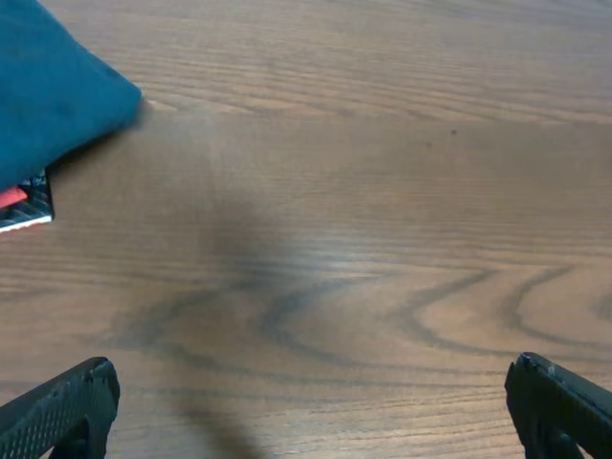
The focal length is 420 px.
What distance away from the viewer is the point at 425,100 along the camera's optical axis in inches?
18.32

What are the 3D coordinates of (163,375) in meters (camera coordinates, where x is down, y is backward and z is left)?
(0.102, -0.291, 0.100)

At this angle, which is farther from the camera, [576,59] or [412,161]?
[576,59]

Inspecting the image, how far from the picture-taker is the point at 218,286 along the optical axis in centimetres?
32.8

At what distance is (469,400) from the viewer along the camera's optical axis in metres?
0.312

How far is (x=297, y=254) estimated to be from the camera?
0.351 m

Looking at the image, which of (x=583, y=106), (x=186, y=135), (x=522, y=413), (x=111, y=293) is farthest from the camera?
(x=583, y=106)

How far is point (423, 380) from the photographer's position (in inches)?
12.39

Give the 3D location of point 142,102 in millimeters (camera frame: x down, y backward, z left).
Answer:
(-124, -405, 160)

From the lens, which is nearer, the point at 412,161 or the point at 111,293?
the point at 111,293

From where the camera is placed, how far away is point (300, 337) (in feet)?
1.043

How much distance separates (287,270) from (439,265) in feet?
0.444

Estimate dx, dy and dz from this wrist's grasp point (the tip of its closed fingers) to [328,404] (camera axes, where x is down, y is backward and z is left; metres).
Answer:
(0.092, -0.202, -0.015)

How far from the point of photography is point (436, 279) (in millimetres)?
358

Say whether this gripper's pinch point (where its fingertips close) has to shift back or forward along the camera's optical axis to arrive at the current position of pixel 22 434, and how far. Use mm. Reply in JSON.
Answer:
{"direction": "back", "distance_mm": 28}

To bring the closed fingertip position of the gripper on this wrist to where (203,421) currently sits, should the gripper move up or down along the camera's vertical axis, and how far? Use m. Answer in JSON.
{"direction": "down", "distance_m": 0.096}

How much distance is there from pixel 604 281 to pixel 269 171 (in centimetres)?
33.3

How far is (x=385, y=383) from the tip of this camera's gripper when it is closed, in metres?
0.237

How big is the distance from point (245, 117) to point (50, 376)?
0.899ft

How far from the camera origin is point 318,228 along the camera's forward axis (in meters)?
0.366

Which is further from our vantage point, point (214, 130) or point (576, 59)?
point (576, 59)

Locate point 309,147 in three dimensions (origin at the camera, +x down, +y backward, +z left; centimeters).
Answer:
(-8.1, -40.8, -0.3)

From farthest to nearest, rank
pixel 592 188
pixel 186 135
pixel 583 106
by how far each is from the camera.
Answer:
pixel 583 106 > pixel 592 188 > pixel 186 135

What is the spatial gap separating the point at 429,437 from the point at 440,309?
0.100 metres

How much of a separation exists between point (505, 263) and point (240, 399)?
26.1 centimetres

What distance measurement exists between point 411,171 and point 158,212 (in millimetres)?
241

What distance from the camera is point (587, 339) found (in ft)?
1.150
